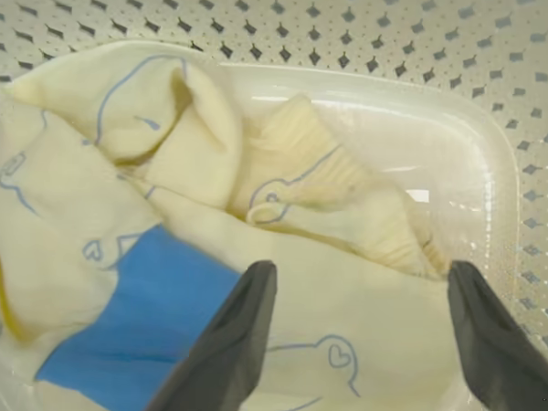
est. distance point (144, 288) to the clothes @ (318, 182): 0.079 m
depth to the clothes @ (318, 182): 0.189 m
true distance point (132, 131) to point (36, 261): 0.062 m
